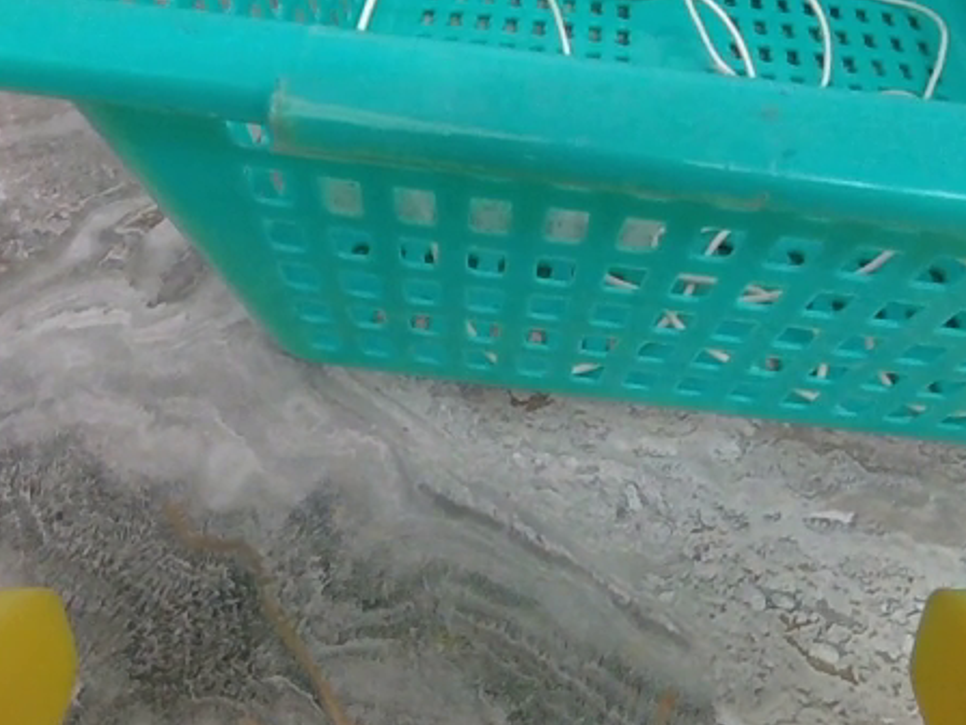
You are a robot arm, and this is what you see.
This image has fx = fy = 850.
Horizontally, the teal basket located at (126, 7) is offset from the gripper to the left.
The up/down move of the end effector in its own frame that lines it up with the teal basket is 0.06 meters up.
The teal basket is at a depth of 0.09 meters.
